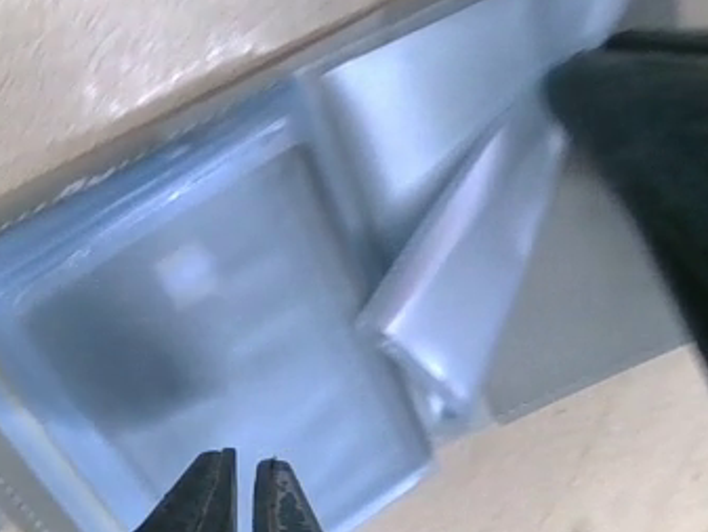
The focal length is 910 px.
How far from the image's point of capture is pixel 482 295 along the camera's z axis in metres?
0.19

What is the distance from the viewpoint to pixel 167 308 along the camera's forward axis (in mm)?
168

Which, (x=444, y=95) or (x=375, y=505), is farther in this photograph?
(x=375, y=505)

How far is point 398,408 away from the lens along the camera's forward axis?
0.675 ft

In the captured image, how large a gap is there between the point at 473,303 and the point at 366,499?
0.06 m

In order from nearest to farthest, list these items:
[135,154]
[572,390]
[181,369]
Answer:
[135,154] < [181,369] < [572,390]

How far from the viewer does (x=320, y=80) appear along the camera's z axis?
6.21 inches

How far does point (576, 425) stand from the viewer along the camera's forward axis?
24.2 cm

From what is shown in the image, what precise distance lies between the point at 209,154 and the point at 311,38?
0.085 feet

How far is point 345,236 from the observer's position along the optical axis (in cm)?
17.5

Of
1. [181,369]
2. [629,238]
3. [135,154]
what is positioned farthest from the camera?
[629,238]

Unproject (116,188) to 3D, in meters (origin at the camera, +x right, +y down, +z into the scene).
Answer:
(-0.040, -0.013, 0.151)

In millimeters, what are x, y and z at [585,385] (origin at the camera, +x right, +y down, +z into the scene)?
(59, 31, 235)

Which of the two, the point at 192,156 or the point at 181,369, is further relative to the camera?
the point at 181,369

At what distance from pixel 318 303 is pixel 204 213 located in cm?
3.3

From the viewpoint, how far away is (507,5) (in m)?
0.17

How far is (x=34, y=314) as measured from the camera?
0.513 feet

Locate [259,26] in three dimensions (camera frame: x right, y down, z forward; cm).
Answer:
(-1.6, -3.9, 14.9)

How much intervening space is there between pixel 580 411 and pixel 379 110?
11.4 centimetres

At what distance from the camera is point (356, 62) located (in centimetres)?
15.9

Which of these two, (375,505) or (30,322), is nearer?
(30,322)

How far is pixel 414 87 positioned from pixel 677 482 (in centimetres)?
17.4

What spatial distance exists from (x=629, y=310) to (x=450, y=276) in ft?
0.23
